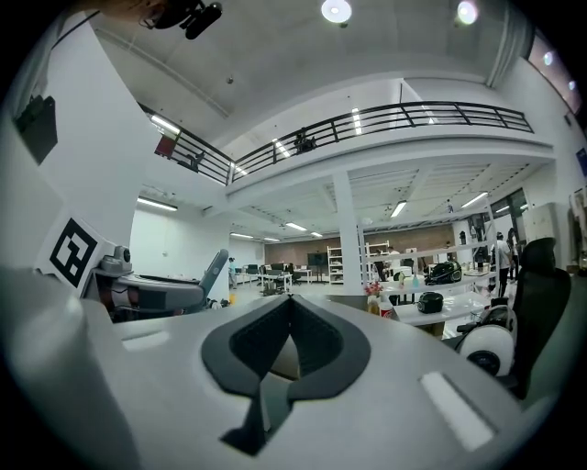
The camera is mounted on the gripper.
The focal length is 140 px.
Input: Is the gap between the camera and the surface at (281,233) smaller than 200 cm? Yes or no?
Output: no
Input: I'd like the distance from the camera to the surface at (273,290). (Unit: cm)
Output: Roughly 501.0 cm.
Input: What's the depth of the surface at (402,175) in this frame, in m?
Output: It's roughly 2.111 m from the lens.
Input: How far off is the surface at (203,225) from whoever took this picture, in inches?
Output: Estimated at 139.3 in.
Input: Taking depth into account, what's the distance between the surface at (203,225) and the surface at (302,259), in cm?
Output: Looks like 409.1 cm.
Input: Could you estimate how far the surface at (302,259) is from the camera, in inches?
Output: Close to 236.3 in.
